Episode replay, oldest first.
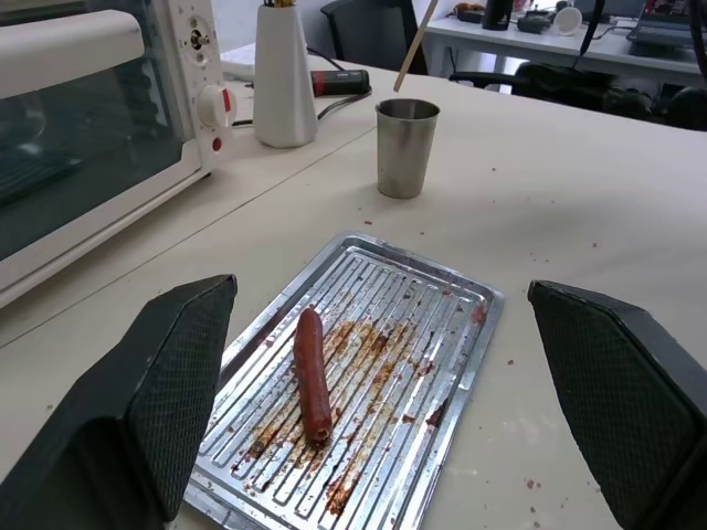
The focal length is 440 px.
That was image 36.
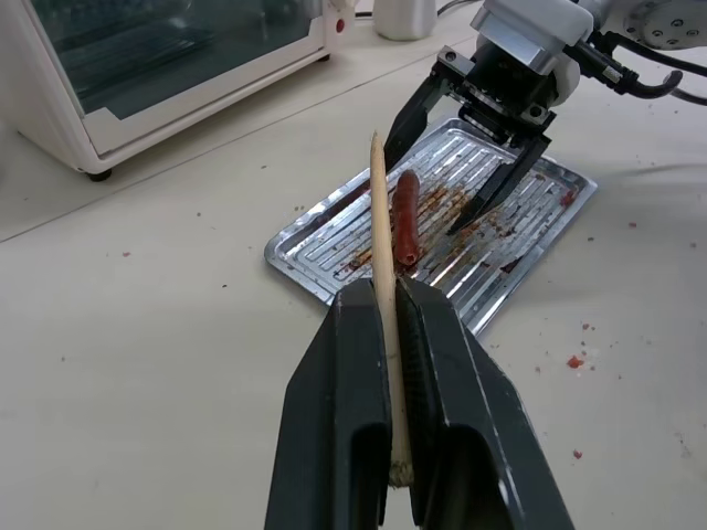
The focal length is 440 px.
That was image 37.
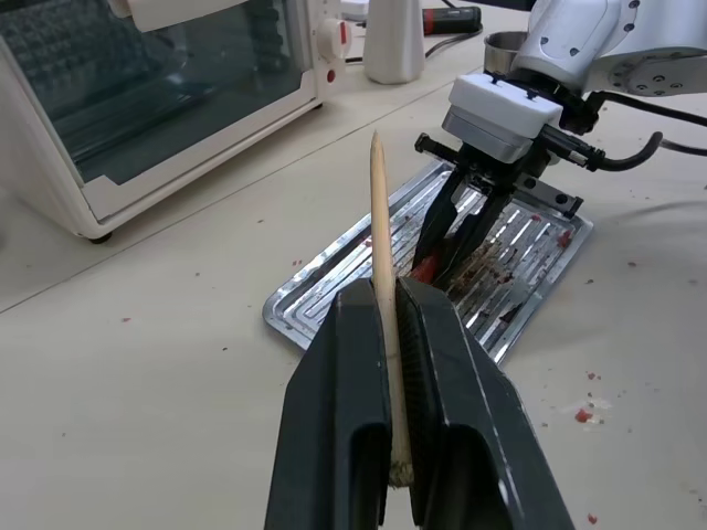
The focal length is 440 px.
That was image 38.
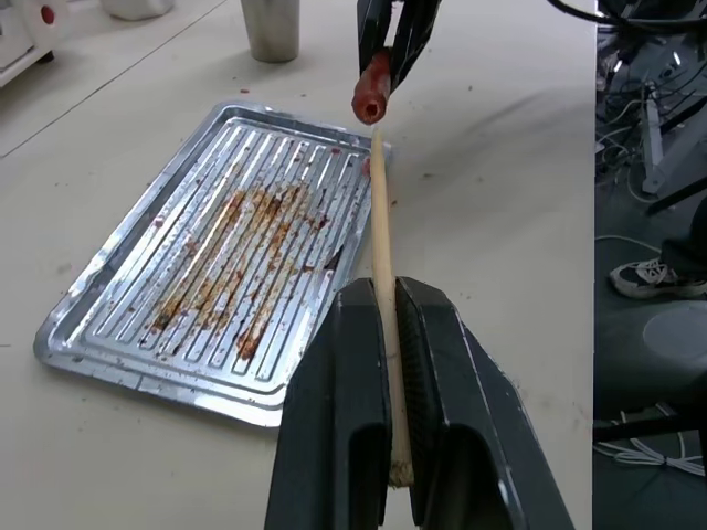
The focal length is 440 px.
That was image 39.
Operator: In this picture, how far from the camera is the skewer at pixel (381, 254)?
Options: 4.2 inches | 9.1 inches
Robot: 4.2 inches
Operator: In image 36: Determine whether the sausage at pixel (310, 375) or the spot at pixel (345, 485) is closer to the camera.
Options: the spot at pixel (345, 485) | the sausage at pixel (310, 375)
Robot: the spot at pixel (345, 485)
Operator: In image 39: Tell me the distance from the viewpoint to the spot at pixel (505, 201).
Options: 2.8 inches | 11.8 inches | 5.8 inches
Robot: 11.8 inches
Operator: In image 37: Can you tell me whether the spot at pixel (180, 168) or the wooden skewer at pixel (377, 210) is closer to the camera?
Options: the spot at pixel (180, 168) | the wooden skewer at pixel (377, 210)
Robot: the wooden skewer at pixel (377, 210)
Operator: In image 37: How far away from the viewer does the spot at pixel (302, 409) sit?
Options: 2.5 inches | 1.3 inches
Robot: 2.5 inches
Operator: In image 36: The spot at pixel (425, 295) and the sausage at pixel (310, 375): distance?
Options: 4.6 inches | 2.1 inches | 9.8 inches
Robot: 4.6 inches
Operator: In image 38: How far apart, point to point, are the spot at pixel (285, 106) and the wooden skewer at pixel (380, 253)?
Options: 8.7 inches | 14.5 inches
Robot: 14.5 inches
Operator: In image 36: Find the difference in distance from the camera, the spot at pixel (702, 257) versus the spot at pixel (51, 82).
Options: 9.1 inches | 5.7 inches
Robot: 5.7 inches
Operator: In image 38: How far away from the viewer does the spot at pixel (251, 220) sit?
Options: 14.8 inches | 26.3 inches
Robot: 14.8 inches
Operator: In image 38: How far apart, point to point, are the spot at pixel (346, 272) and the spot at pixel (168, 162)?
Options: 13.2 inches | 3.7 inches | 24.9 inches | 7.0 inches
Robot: 7.0 inches
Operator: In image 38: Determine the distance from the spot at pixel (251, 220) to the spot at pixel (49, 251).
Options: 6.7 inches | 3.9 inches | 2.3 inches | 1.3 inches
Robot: 6.7 inches
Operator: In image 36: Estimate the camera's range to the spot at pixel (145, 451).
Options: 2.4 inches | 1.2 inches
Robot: 2.4 inches
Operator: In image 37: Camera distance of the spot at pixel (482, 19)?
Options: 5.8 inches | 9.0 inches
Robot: 9.0 inches
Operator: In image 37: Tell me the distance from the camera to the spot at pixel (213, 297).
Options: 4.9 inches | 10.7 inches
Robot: 10.7 inches
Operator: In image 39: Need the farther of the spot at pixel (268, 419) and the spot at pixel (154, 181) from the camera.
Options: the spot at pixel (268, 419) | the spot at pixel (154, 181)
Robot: the spot at pixel (154, 181)
